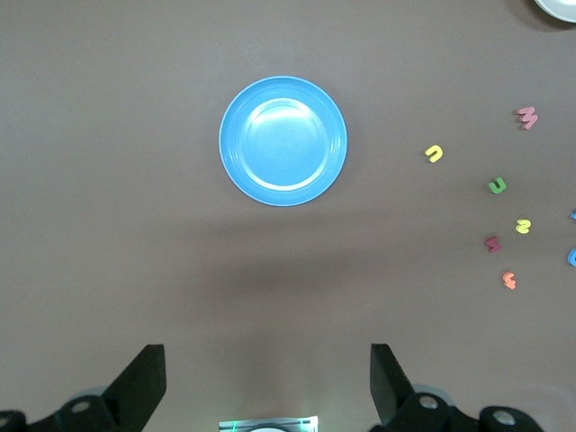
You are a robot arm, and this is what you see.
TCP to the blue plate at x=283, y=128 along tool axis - 405 mm
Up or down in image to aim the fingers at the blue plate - up
